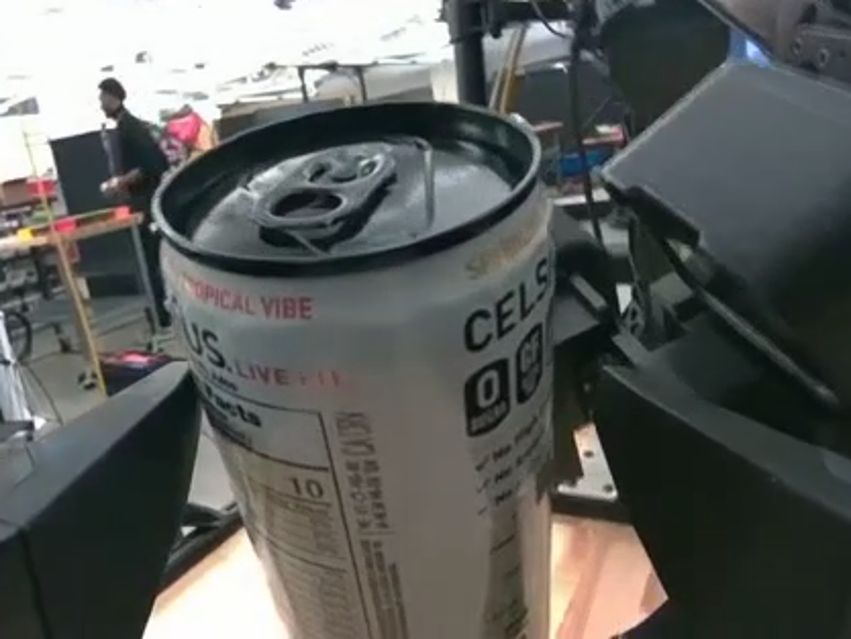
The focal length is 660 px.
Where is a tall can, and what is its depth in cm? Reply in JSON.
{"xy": [356, 221], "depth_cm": 9.4}
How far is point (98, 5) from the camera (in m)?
4.658
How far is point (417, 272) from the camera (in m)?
0.078
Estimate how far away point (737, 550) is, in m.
0.074
